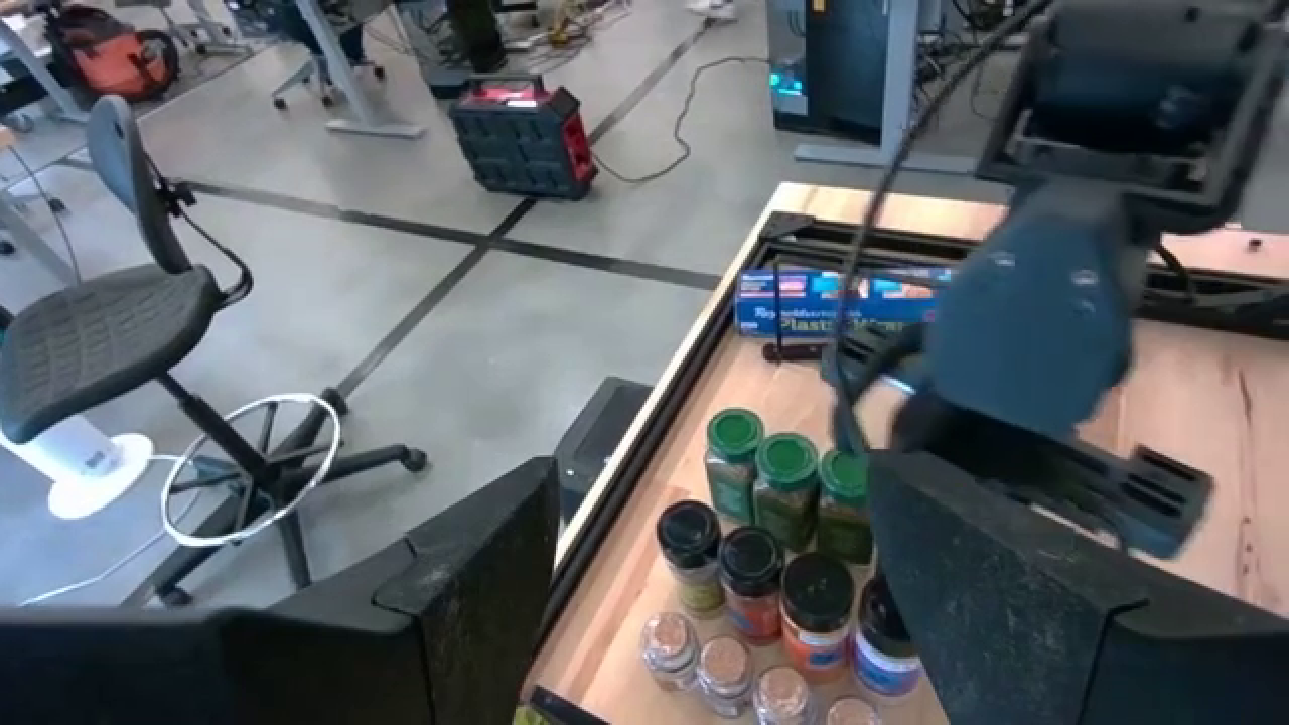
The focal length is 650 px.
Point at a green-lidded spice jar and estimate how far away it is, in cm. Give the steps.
Location: (786, 492)
Opposite edges: (754, 492), (816, 492)
Size in pixels = 816 - 754 = 62 px
True size: about 4.5 cm
Distance = focal length * true size / size in pixels = 650 * 4.5 / 62 = 47.2 cm
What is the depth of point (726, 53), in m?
3.383
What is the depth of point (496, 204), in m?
2.714
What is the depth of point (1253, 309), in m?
0.641
